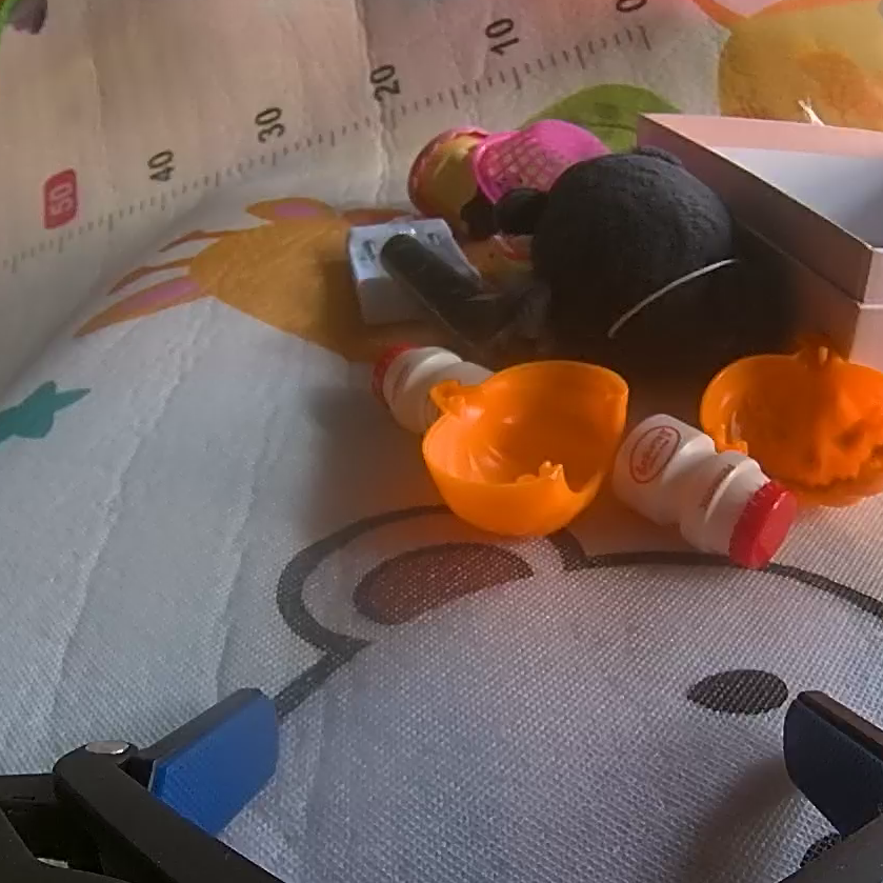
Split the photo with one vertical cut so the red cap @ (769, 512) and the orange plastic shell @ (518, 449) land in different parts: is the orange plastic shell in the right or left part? left
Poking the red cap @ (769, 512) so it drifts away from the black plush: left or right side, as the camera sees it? left
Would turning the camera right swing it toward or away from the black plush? toward
